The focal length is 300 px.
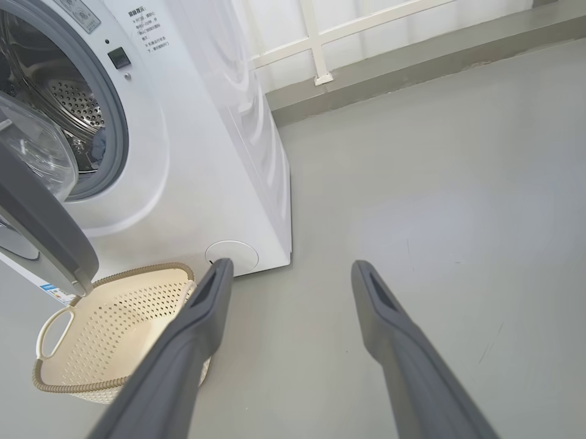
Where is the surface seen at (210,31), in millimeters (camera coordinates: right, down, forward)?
(-121, -280, 437)

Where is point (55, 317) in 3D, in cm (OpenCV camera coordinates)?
(-42.4, 17.5, 51.4)

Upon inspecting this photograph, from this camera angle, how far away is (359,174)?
0.797 metres

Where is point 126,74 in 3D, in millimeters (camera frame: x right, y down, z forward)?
(-215, -187, 375)

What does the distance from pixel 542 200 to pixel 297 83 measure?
919 millimetres

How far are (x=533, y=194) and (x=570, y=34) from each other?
866mm

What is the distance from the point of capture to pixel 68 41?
0.346 meters

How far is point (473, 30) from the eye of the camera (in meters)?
1.130

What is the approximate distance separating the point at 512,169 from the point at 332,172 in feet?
1.339

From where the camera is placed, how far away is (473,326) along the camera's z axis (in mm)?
433

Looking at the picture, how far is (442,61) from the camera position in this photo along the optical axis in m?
1.067

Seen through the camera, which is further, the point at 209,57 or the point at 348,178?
the point at 348,178

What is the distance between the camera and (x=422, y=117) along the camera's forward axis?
3.012ft

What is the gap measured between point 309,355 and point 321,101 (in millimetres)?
938

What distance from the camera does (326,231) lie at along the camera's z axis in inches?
26.54

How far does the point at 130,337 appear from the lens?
2.022 ft

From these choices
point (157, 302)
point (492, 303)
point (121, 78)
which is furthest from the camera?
point (157, 302)

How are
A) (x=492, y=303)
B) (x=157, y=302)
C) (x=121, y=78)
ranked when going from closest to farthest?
1. (x=121, y=78)
2. (x=492, y=303)
3. (x=157, y=302)

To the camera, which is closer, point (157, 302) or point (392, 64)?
point (157, 302)

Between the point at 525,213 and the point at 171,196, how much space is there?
24.45 inches

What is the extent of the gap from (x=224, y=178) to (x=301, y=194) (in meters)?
0.367

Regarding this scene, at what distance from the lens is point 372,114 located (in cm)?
103.9
